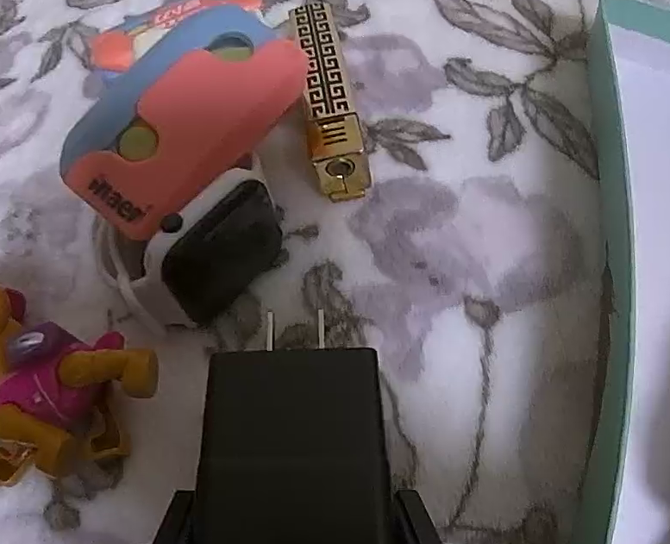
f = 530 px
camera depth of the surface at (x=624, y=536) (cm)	11
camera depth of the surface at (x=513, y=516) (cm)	11
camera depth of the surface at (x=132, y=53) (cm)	18
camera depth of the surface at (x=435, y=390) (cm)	13
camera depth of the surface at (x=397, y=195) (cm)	16
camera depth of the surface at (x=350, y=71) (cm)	19
